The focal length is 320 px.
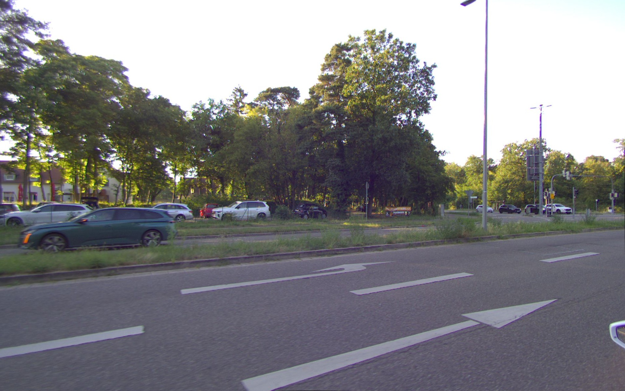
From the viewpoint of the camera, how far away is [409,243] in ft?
33.9

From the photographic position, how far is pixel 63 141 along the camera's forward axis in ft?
87.9

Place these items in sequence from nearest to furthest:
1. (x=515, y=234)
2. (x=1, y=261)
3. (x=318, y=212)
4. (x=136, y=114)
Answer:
(x=1, y=261) → (x=515, y=234) → (x=318, y=212) → (x=136, y=114)

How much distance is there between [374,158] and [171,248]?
22872mm

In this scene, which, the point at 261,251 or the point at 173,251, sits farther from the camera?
the point at 261,251

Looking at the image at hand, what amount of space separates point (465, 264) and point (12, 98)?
34822mm

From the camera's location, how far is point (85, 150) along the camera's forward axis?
28445 mm

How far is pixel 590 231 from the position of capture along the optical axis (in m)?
14.8

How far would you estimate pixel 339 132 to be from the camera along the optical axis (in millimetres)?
28585

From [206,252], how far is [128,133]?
30.4 m

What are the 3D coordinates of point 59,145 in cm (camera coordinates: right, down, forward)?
(-2120, -417, 2662)

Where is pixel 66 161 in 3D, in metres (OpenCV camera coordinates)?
(-24.86, -3.53, 32.05)

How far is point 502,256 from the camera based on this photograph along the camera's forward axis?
8.32m

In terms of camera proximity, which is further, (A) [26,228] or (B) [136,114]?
(B) [136,114]

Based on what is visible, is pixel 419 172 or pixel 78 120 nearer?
pixel 78 120

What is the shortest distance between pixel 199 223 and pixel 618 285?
765 inches

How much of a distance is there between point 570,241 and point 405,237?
241 inches

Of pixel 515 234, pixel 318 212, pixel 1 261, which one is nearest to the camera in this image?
pixel 1 261

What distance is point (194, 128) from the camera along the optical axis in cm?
3768

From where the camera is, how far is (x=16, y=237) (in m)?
12.8

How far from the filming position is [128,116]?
31.8 metres

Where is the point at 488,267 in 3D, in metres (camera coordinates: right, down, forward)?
(3.84, 1.46, 7.07)

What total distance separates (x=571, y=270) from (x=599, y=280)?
2.68ft
